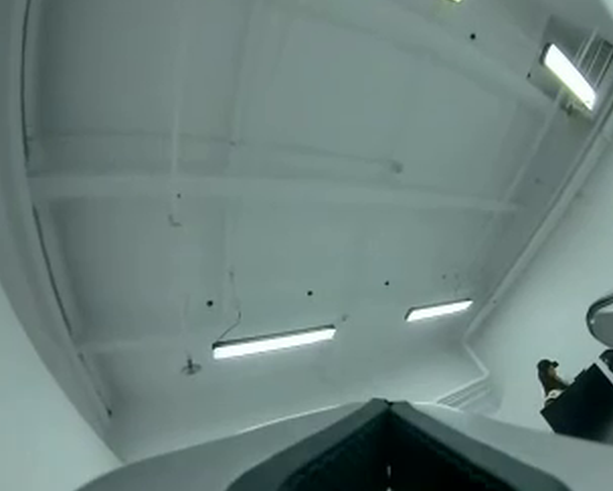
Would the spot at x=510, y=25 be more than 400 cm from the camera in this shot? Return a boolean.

False

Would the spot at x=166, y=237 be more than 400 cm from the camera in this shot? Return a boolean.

False

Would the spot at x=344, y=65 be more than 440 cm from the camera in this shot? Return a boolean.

False

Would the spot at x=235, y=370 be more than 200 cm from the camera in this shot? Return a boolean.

True

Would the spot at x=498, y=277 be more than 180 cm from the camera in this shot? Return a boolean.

True

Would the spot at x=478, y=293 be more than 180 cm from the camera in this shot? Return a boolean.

True

